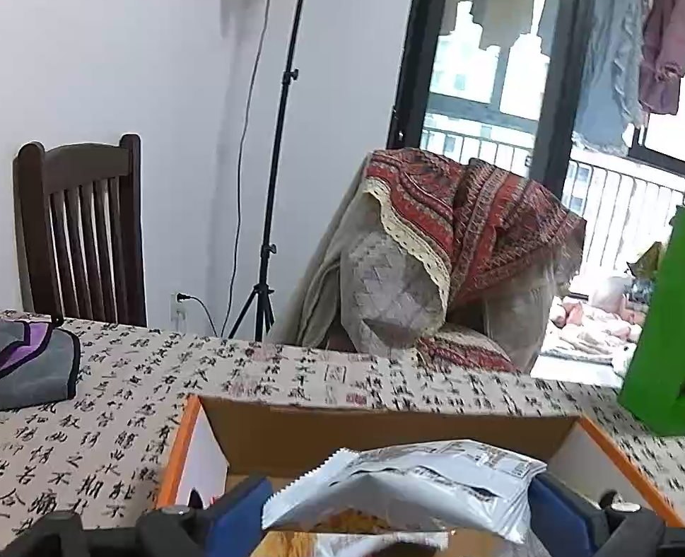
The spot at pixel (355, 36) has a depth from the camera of 168.9 cm.
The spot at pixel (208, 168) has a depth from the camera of 172.9 cm.
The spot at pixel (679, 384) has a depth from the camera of 50.8 cm.
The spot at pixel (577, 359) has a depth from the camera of 269.9 cm.
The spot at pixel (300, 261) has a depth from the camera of 181.2 cm.
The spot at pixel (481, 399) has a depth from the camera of 58.2 cm.
